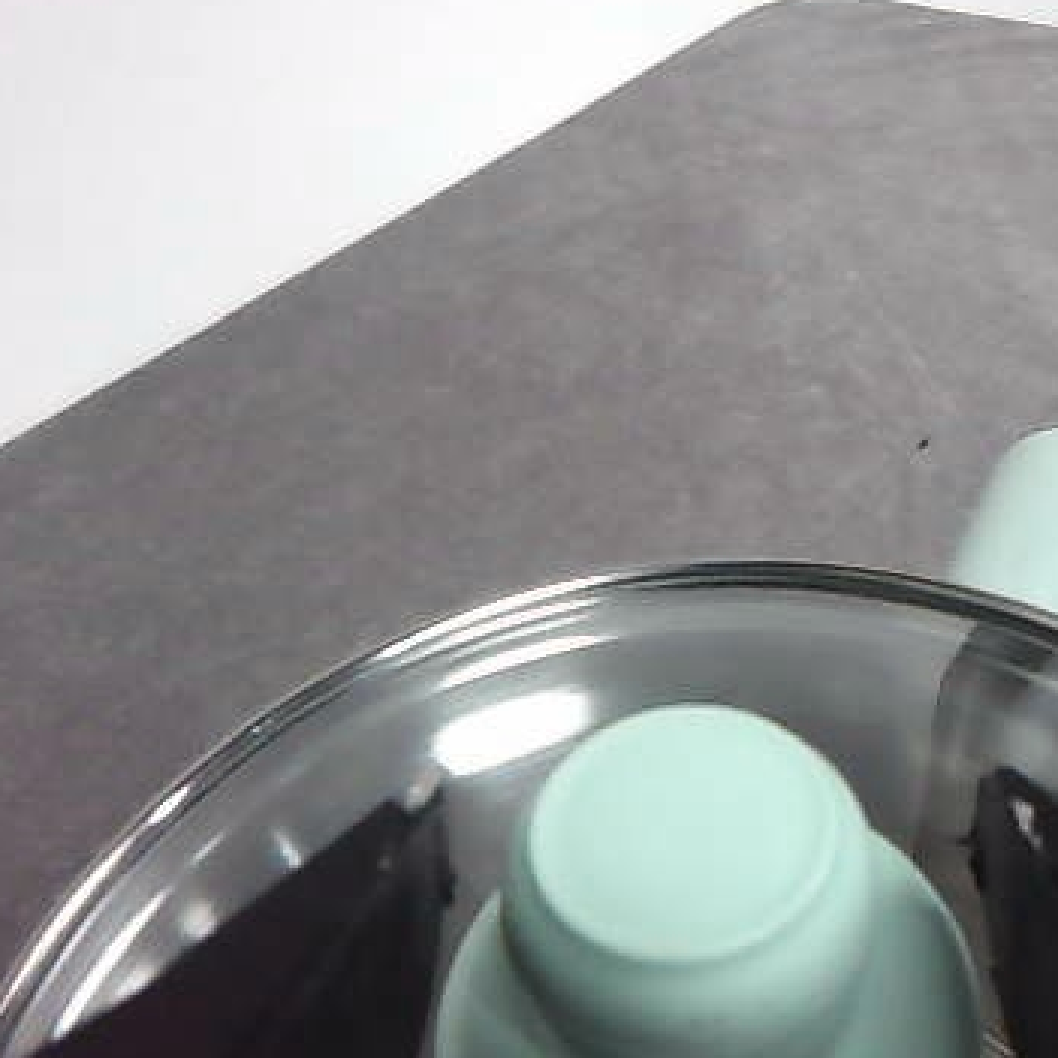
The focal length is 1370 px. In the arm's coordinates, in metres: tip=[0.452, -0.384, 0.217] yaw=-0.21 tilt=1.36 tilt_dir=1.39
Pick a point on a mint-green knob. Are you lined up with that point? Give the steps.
Mint-green knob: at (706, 923)
Where the gripper would land if lowered straight down: (723, 818)
Offset right in the picture ≈ -0.001 m
Offset up in the picture ≈ -0.016 m
Picture right, in the arm's axes = (cos(yaw), sin(yaw)) = (cos(-0.21), sin(-0.21)) = (0.978, -0.208)
Picture up, in the arm's axes = (-sin(yaw), cos(yaw)) = (0.208, 0.978)
Move = offset right × picture right + offset up × picture up = -0.001 × (0.978, -0.208) + (-0.016) × (0.208, 0.978) = (-0.004, -0.015) m
New position = tip + move = (0.452, -0.384) + (-0.004, -0.015) = (0.448, -0.399) m
Distance to move = √((-0.004)² + (-0.015)²) = 0.016 m
Lined up (within 0.02 m)? 0.016 < 0.02, so yes
